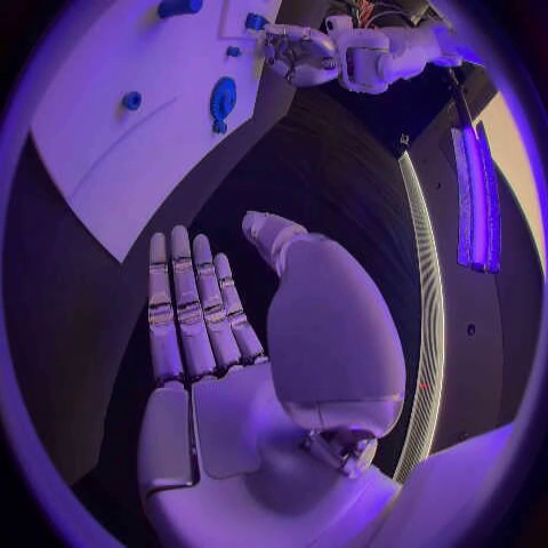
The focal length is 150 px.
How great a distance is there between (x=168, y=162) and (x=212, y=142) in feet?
0.356

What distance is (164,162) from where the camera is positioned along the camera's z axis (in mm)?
156

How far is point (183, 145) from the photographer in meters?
0.172

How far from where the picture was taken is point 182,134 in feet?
0.515

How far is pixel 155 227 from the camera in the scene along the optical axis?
20.4 centimetres

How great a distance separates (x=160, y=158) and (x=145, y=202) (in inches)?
2.00

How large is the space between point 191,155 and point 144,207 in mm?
101

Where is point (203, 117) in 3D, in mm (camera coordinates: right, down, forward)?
(-102, -191, 175)

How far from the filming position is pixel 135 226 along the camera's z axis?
15.3cm

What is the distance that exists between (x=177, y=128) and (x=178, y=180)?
72 mm

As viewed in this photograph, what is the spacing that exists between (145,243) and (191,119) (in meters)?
0.165

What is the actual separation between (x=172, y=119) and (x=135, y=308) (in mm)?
263

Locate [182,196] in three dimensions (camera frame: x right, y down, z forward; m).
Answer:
(-0.164, -0.112, 0.242)

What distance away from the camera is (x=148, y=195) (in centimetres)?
15.6

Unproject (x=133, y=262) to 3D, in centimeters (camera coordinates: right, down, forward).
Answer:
(-21.4, -1.3, 18.0)

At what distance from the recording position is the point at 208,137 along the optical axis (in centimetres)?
21.4

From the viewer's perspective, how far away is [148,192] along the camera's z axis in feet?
0.503

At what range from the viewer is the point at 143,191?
0.142 metres
